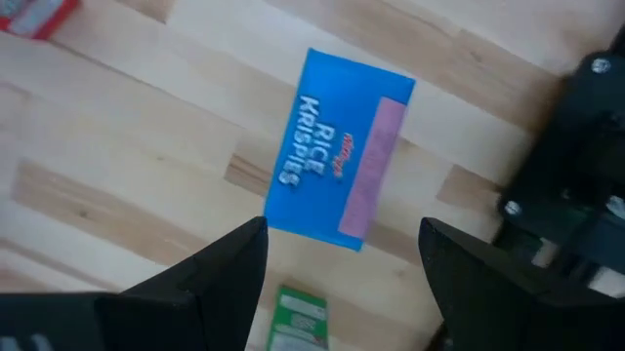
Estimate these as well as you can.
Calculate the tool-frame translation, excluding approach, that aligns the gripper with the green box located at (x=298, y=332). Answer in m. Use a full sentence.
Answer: The alignment correction needed for the green box located at (x=298, y=332) in the tool frame is 0.023 metres to the left and 0.125 metres down.
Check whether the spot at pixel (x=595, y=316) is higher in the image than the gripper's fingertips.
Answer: No.
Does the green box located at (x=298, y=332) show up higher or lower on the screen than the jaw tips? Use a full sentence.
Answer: In the shot, the green box located at (x=298, y=332) appears lower than the jaw tips.
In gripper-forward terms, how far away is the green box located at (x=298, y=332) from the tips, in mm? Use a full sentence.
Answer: Ignoring sideways offset, the green box located at (x=298, y=332) is ahead of the fingertips along the gripper's pointing direction by 73 millimetres.
